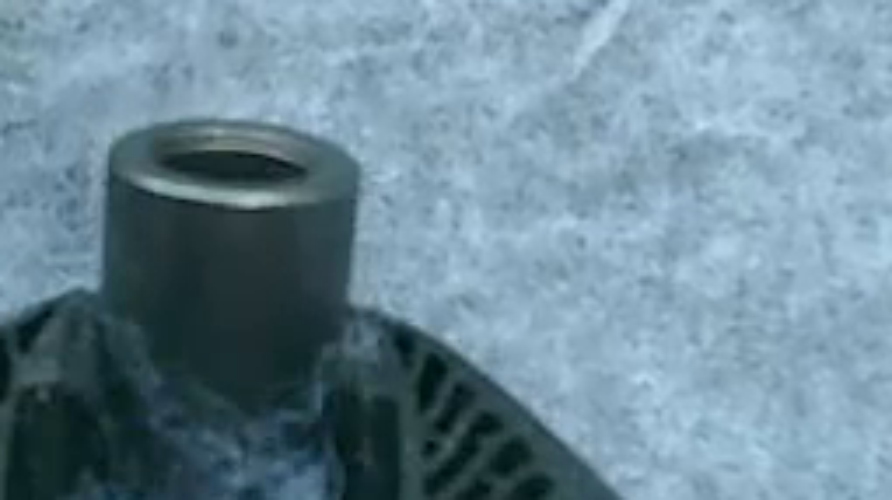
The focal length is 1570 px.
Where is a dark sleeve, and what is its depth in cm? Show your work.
Pixel: (236, 236)
Edge pixels: (212, 389), (239, 121)
Span in pixels = √((239 - 212)² + (389 - 121)²) = 269 px
Actual span ≈ 2.0 cm
Distance = focal length · actual span / span in pixels = 1570 · 2.0 / 269 = 11.7 cm
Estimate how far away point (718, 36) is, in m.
0.171
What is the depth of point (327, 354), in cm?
11.4
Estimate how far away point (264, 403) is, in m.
0.112
